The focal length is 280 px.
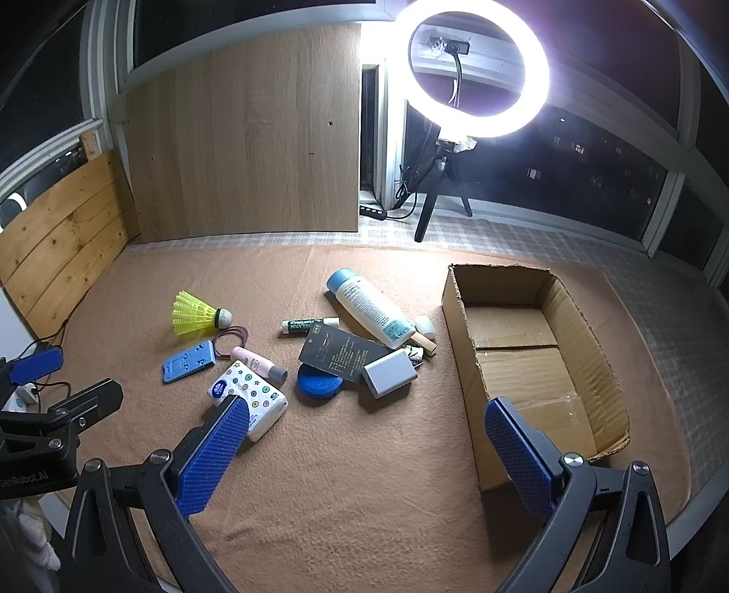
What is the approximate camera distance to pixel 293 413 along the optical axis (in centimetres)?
26.3

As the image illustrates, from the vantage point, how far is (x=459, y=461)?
0.229m

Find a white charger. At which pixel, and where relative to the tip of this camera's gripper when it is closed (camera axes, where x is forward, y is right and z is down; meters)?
[390, 372], offset (0.140, 0.022, 0.017)

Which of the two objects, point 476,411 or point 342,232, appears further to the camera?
point 342,232

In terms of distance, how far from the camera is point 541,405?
0.257m

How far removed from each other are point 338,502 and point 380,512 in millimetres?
37

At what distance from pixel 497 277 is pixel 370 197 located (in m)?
0.363

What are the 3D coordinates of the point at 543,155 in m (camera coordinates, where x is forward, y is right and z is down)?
(0.502, 0.429, -0.389)

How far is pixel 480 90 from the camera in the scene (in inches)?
11.89

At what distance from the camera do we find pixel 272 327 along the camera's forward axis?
34.1 centimetres

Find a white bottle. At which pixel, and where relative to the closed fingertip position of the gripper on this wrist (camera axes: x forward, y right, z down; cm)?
(372,308), offset (19.6, 0.5, -4.6)

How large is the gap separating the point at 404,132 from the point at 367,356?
44.3 cm

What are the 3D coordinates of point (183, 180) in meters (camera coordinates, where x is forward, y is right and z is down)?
(0.439, -0.375, -0.278)

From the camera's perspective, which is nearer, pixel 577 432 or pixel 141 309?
pixel 577 432

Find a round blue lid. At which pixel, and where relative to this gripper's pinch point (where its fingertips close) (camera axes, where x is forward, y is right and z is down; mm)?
(319, 388), offset (140, -47, 34)

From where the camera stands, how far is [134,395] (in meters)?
0.258

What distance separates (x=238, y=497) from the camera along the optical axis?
199 millimetres

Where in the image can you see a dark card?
(342, 354)

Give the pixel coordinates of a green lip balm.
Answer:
(305,325)

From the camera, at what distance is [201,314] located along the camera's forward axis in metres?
0.313

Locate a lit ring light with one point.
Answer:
(474, 69)

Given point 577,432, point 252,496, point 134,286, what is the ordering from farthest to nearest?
point 134,286 → point 577,432 → point 252,496

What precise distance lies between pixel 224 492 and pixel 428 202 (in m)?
0.510
